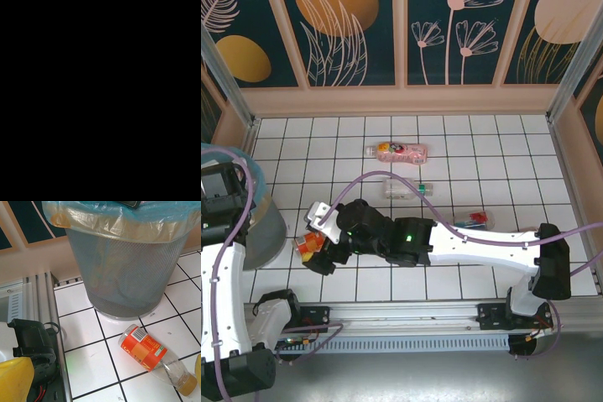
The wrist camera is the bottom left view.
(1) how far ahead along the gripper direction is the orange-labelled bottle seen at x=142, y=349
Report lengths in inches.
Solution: ~6.9in
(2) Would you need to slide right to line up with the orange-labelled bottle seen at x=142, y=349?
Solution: yes
